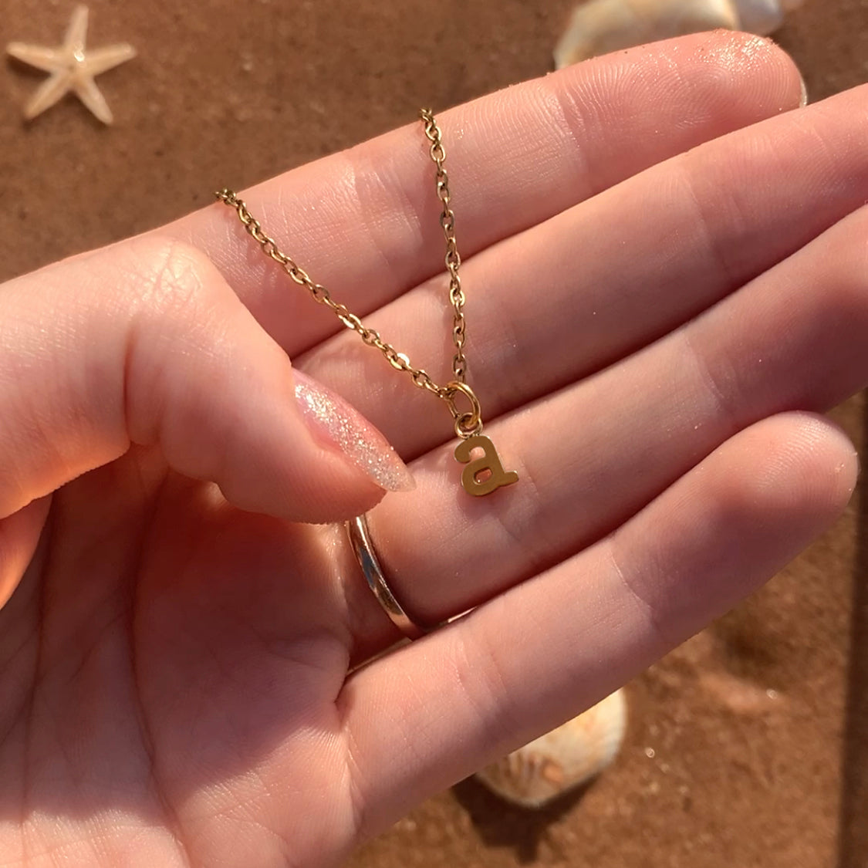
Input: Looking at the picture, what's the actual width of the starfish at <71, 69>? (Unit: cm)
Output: About 2.3 cm.
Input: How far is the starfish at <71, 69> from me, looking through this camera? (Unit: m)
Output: About 0.255 m.
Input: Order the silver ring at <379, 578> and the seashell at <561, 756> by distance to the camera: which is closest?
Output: The silver ring.
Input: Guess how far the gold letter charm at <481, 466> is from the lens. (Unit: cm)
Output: About 19.5 cm.
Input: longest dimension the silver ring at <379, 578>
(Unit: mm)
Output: About 19 mm.
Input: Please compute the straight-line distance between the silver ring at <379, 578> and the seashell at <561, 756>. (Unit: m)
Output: About 0.070 m.
